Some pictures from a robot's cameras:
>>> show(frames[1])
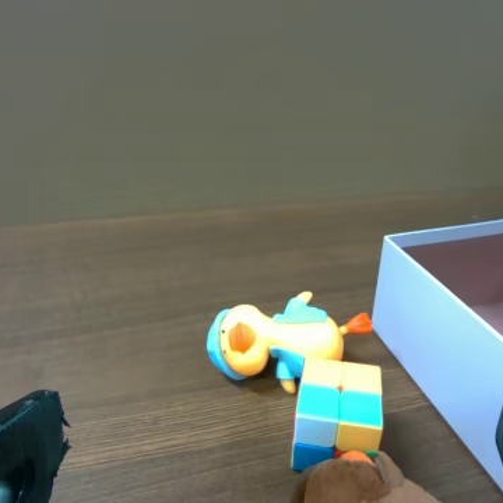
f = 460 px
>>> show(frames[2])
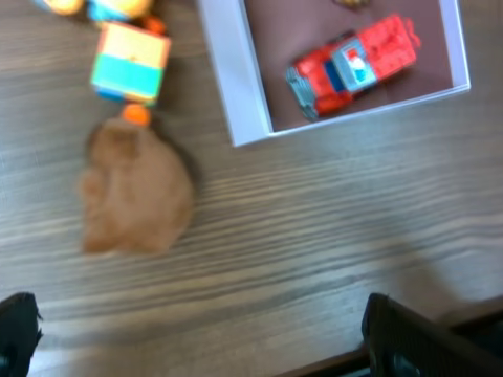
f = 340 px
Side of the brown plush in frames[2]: left.
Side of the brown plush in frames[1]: right.
